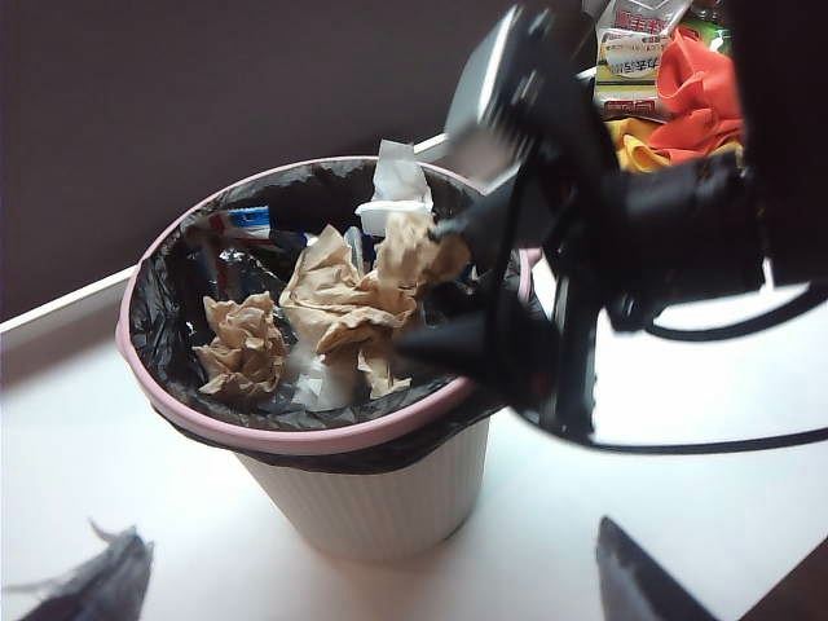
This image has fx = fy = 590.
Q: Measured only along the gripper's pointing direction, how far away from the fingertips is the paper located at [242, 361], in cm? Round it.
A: roughly 20cm
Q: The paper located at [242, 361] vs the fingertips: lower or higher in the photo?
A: higher
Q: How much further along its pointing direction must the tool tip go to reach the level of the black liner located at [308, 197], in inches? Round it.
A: roughly 14in
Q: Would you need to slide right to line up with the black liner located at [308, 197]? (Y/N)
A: N
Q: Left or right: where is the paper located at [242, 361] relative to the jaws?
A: left
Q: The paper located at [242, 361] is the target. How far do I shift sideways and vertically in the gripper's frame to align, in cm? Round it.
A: 9cm left, 10cm down
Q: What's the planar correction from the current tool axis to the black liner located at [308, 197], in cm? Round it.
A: 8cm left, 6cm down
